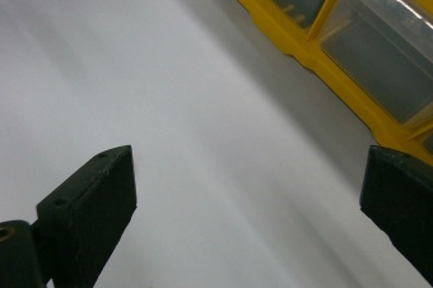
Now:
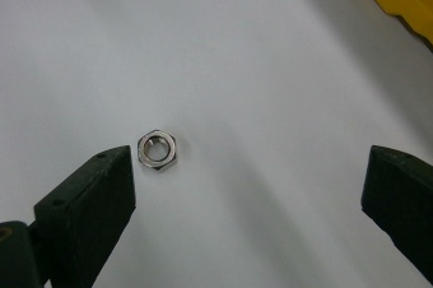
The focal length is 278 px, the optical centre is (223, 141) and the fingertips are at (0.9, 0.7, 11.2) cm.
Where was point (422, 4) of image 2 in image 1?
[302, 47]
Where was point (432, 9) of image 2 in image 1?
[309, 51]
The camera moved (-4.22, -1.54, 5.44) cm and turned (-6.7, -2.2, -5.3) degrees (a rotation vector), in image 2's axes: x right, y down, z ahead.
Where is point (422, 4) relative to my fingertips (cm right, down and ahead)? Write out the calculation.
Match in image 1: (302, 47)
Lens distortion: small
Corrected for the turn = (302, 47) rotated by (6.7, 2.2, 5.3) degrees = (328, 17)
Disparity in x = 328 − 422 = -94 px
Pixels from centre = 328 − 223 = 105 px
Depth = (focal length × move right − pixels from centre × move ahead) / disparity = (278 × (-4.22) − 105 × 5.44) / (-94) = (-1173.16 − 571.2) / (-94) = -1744.36 / (-94) = 18.6 cm
Right of the camera ≈ 13.5 cm
Down from the camera ≈ -9.2 cm
Offset = (right, down, depth) − fingertips = (13.5, -9.2, 18.6) − (0.9, 0.7, 11.2) = (12.6, -9.9, 7.4) cm
Would closing now pinch that exact spot? no
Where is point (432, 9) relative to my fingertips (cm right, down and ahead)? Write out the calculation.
Match in image 1: (309, 51)
Lens distortion: small
Corrected for the turn = (309, 51) rotated by (6.7, 2.2, 5.3) degrees = (335, 22)
Disparity in x = 335 − 432 = -97 px
Pixels from centre = 335 − 223 = 112 px
Depth = (focal length × move right − pixels from centre × move ahead) / disparity = (278 × (-4.22) − 112 × 5.44) / (-97) = (-1173.16 − 609.28) / (-97) = -1782.44 / (-97) = 18.4 cm
Right of the camera ≈ 14.0 cm
Down from the camera ≈ -8.8 cm
Offset = (right, down, depth) − fingertips = (14.0, -8.8, 18.4) − (0.9, 0.7, 11.2) = (13.1, -9.5, 7.2) cm
Would closing now pinch that exact spot? no
